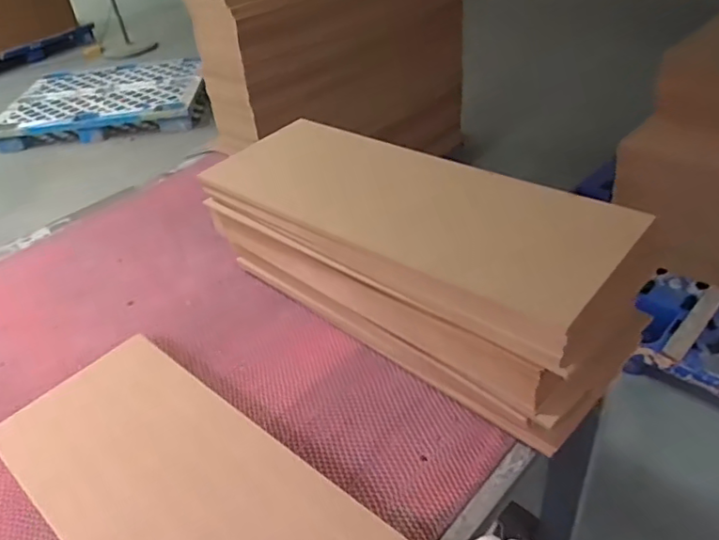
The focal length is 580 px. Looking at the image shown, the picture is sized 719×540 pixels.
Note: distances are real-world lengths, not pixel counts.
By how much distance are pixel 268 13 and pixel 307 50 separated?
156 mm

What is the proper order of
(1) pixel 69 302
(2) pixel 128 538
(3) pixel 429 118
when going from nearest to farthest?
(2) pixel 128 538 < (1) pixel 69 302 < (3) pixel 429 118

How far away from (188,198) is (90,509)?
2.139 feet

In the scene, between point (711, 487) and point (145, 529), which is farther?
point (711, 487)

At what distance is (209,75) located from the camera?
4.856ft

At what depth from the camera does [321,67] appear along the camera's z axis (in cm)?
174.4

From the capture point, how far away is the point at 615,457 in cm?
134.8

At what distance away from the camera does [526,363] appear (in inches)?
20.29

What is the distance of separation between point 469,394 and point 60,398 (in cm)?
47.3

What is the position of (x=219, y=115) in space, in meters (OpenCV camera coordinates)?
(-0.370, -0.409, 1.526)

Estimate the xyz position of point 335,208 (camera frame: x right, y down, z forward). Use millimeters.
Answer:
(-27, -69, 649)

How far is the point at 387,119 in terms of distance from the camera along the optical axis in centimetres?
169.2

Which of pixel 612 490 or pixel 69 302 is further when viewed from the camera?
pixel 612 490

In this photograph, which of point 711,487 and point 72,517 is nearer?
point 72,517

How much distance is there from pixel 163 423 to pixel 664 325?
112.3 cm

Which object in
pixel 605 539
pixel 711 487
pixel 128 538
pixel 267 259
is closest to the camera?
pixel 128 538

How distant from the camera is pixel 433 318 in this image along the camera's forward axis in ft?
1.921

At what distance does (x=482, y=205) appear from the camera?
1.982 feet

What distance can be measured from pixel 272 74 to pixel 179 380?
1.344 metres

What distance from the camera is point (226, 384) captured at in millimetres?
711

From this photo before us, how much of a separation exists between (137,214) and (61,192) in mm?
1226

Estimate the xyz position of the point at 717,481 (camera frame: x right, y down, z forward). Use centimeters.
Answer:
(76.6, 45.1, 123.2)

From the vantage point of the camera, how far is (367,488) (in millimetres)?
585
